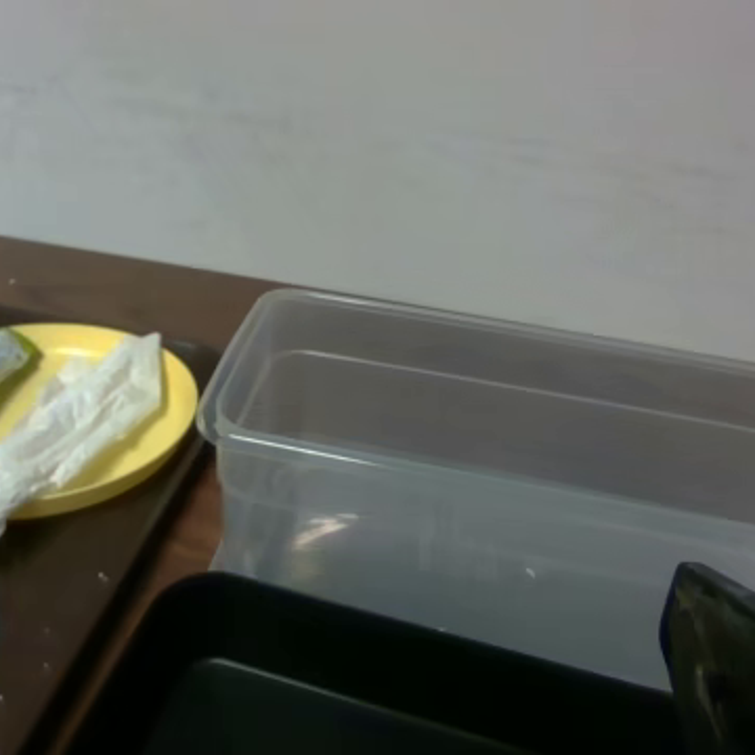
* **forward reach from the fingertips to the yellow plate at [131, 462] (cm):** 24.7
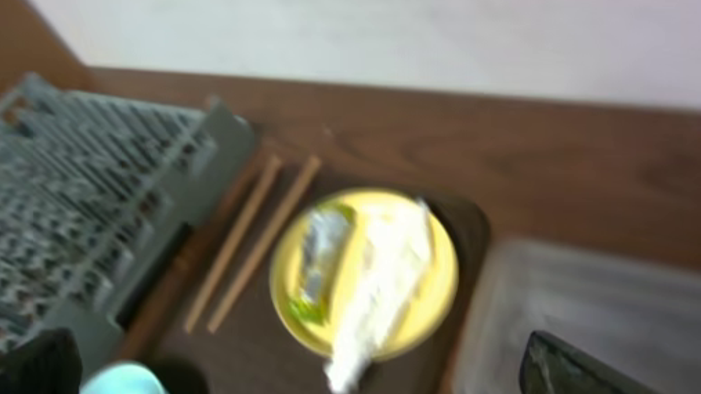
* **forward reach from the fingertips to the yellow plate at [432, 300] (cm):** 27.1
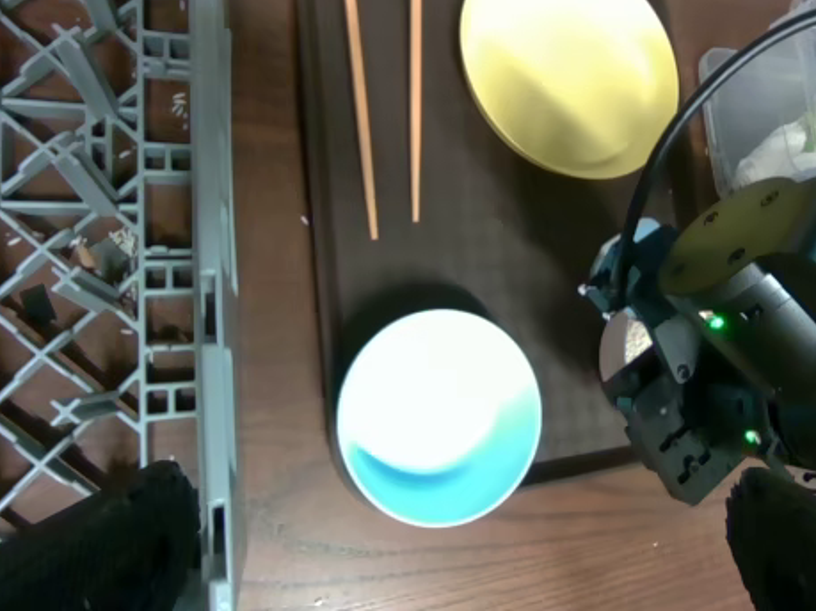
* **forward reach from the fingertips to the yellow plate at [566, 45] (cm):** 41.1
